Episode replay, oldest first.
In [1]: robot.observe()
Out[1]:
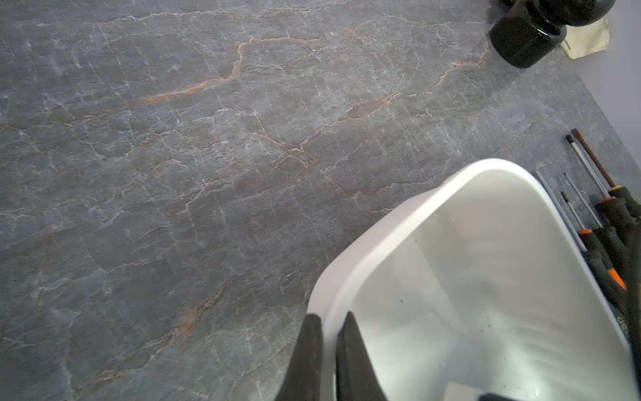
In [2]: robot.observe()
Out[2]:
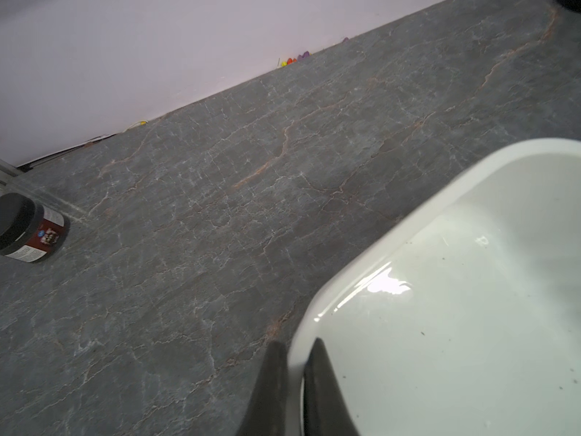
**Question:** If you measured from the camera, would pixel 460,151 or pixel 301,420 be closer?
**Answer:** pixel 301,420

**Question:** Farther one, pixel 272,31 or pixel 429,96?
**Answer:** pixel 272,31

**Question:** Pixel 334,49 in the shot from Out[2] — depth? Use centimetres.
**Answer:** approx. 38.4cm

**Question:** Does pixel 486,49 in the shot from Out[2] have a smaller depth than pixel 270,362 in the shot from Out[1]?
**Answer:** nope

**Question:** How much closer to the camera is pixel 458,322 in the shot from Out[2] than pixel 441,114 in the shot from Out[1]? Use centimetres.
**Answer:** 13.6cm

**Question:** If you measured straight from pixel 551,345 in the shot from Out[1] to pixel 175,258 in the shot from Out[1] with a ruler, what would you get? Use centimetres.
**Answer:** approx. 29.2cm

